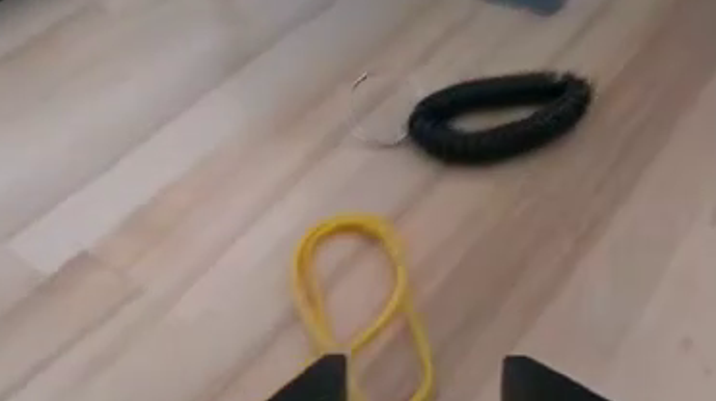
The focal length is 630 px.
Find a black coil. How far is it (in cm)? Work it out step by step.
Location: (556, 91)
Edges: (409, 136), (591, 100)
Size in the image = √((591 - 409)² + (136 - 100)²) = 186 px
Real size ≈ 6.1 cm
Distance from the camera = focal length × real size / size in the image = 630 × 6.1 / 186 = 20.7 cm
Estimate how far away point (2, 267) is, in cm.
18.0
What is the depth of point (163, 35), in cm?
25.3
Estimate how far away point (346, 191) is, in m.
0.19
